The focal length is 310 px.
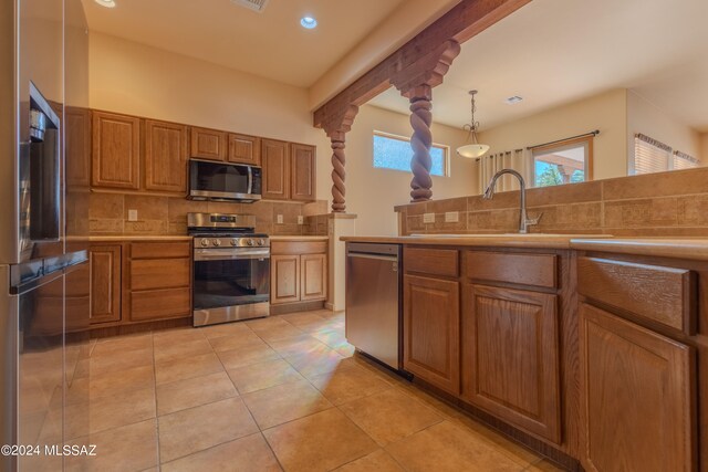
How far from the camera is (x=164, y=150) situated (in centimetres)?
338

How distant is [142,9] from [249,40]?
38.4 inches

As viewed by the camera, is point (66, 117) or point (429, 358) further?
point (429, 358)

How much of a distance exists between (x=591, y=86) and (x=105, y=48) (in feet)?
20.2

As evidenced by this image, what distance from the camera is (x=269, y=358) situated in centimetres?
236

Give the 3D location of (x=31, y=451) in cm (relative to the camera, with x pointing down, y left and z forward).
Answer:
(44, 66, 64)

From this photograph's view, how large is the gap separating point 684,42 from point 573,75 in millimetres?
1028

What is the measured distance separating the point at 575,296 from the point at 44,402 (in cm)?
162

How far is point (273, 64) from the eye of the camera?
386 centimetres

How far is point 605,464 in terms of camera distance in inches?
37.4

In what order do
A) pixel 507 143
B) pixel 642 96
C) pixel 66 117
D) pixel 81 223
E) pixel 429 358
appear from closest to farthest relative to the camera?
pixel 66 117
pixel 81 223
pixel 429 358
pixel 642 96
pixel 507 143

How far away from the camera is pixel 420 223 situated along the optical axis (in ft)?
8.66

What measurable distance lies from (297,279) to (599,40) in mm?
4337

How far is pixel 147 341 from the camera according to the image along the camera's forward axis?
9.14ft

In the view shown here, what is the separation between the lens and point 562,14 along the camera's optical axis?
305 cm

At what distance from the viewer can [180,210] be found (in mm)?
3670

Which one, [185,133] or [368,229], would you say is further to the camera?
[368,229]

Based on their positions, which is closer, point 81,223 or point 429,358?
point 81,223

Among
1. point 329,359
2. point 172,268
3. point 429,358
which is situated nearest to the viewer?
point 429,358

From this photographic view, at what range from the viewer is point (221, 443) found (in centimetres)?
139

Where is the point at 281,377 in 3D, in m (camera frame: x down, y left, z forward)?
(0.93, 0.48, 2.04)

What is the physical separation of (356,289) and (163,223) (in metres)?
2.61

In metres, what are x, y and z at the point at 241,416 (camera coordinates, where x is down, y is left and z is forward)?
(0.93, 0.58, 1.60)
